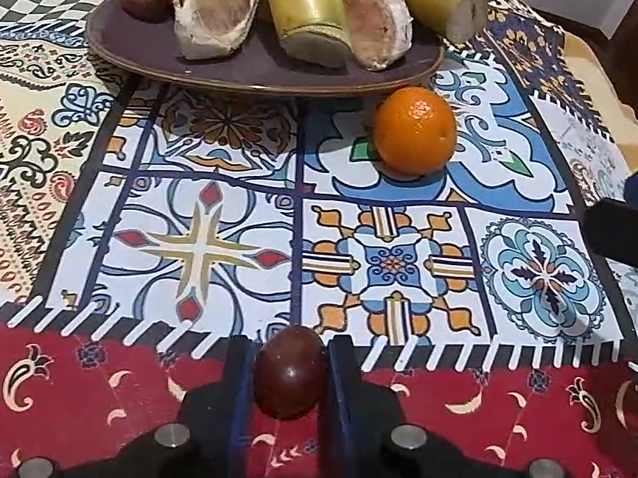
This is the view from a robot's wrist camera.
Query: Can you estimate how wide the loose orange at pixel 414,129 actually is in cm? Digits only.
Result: 3.5
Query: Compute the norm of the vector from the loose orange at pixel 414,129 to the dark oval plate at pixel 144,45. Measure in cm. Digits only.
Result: 14.0
